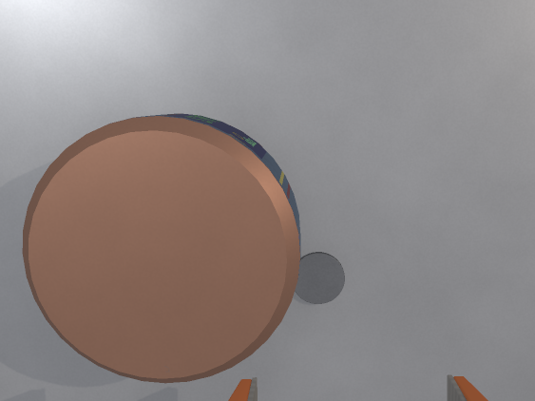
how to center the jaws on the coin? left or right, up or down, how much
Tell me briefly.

Roughly 0.6 centimeters to the left and 0.9 centimeters up.

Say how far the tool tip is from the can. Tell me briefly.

6.7 centimeters, roughly.

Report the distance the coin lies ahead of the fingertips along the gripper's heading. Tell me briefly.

Looks like 6.3 centimeters.

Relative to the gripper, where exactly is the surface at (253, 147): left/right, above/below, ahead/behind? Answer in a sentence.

The fingertips need to go 2.8 centimeters to the left, 5.9 centimeters up and 3.9 centimeters forward.

